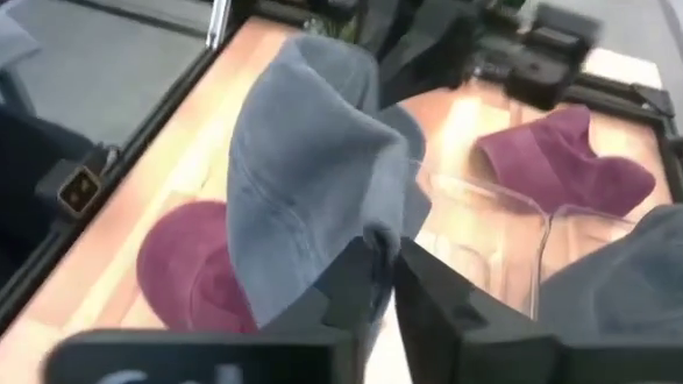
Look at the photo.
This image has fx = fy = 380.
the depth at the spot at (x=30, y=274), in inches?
15.2 in
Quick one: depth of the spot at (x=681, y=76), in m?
2.246 m
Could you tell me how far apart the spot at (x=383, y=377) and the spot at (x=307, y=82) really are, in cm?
32.3 cm
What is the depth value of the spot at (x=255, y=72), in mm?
606 mm
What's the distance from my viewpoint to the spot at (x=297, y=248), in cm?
15.6 cm
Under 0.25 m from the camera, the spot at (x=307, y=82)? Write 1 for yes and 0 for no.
1
